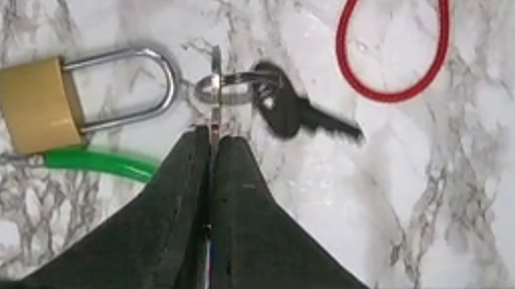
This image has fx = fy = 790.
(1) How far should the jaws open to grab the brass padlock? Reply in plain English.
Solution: A gripper closing on the brass padlock needs an opening of about 47mm.
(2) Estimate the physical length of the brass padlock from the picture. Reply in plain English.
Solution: The span of the brass padlock along its longest direction is 114mm.
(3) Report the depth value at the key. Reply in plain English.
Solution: The image puts the key at a depth of 474mm.
